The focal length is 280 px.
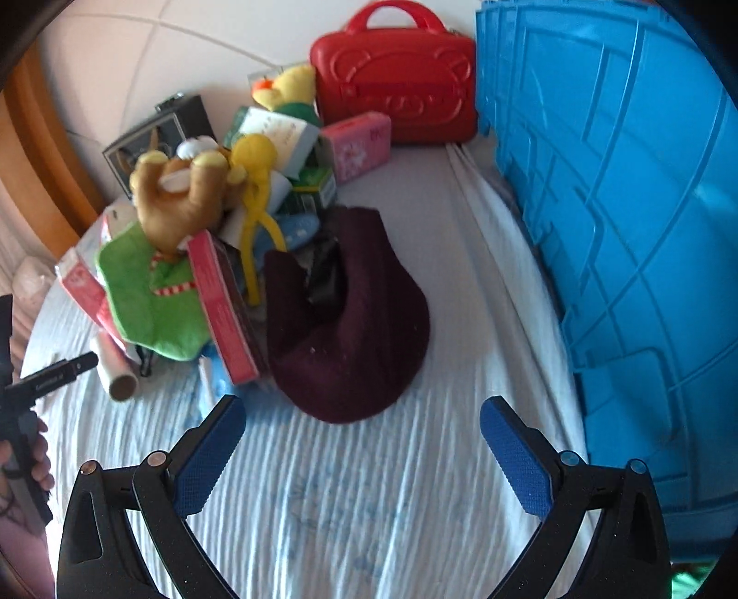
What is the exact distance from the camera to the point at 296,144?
28.2 cm

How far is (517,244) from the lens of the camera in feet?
0.924

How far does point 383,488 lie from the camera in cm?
19.0

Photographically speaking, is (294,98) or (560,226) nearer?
(560,226)

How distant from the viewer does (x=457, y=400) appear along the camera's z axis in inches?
8.65

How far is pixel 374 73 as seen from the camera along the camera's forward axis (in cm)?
32.1

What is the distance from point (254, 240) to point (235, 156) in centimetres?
9.5

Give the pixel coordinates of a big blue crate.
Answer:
(622, 230)

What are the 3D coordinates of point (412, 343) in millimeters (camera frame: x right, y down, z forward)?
(41, 24, 235)

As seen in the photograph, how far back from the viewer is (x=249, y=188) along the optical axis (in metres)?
0.253

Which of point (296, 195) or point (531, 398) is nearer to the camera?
point (531, 398)

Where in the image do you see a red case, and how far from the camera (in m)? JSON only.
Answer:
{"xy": [396, 87], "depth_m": 0.340}

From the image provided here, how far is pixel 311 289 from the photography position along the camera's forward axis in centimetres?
24.7

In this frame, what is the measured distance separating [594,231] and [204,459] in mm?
216

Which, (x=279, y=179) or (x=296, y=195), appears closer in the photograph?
(x=279, y=179)

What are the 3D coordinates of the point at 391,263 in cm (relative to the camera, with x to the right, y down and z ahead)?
(2.8, -5.0, 27.3)

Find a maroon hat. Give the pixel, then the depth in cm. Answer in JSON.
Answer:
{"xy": [360, 322], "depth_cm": 21.5}

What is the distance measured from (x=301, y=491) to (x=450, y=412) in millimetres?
137

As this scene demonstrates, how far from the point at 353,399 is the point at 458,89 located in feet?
1.557

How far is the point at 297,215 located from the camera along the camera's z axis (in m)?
0.327
